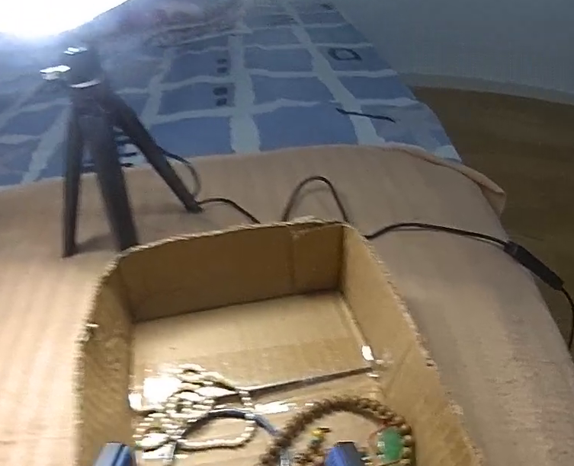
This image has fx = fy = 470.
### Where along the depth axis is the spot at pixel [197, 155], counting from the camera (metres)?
0.542 m

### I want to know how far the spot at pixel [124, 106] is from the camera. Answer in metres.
0.325 m

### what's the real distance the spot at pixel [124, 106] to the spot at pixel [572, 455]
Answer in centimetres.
39.3 cm

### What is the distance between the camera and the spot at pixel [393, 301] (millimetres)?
259 mm

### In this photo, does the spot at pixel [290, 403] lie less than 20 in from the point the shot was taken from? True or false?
true

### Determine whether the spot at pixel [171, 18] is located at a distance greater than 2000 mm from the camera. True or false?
false

